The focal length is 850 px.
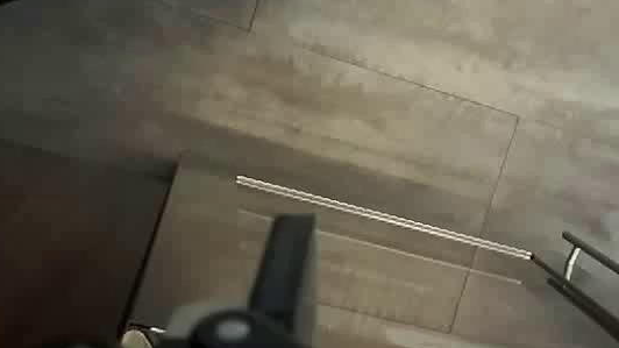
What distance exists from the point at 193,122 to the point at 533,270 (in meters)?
0.546

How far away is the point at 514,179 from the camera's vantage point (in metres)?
1.343

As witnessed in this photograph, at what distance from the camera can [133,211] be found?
106.9 centimetres

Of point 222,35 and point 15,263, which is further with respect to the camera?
point 222,35

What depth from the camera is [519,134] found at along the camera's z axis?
1.332m

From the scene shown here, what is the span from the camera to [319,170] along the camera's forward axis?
1.314 m

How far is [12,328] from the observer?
0.622m

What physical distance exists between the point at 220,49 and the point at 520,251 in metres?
0.547

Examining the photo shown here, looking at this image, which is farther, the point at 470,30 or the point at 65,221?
the point at 470,30

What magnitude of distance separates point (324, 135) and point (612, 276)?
494mm

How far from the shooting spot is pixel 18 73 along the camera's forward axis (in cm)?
125.0

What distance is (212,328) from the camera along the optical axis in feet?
0.385

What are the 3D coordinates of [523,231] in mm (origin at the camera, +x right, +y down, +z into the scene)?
(346, 92, 1357)

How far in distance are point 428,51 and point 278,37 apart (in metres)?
0.230

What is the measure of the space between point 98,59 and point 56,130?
0.391 feet

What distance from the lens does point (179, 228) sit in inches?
33.97

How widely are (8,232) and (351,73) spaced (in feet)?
1.996

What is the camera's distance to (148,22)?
4.125 ft

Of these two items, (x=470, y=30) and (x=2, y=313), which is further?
(x=470, y=30)

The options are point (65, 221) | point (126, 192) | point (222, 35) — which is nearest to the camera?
point (65, 221)

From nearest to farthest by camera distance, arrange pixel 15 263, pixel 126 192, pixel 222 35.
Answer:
1. pixel 15 263
2. pixel 126 192
3. pixel 222 35

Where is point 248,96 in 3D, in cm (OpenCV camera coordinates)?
(-8.9, -11.7, 128.7)

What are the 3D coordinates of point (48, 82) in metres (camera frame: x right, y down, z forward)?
(-0.370, -0.132, 1.256)
